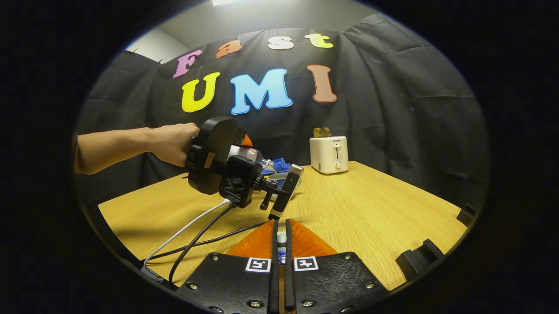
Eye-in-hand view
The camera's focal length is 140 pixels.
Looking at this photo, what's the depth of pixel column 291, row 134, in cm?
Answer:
Close to 69.6cm.
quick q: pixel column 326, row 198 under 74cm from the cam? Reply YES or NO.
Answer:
YES
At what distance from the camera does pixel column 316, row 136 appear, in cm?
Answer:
I'd estimate 59.5cm.
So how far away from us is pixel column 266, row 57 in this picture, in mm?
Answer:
Roughly 644mm.
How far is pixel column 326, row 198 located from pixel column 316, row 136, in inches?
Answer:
~14.2in
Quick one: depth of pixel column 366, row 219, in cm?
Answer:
About 19.7cm.
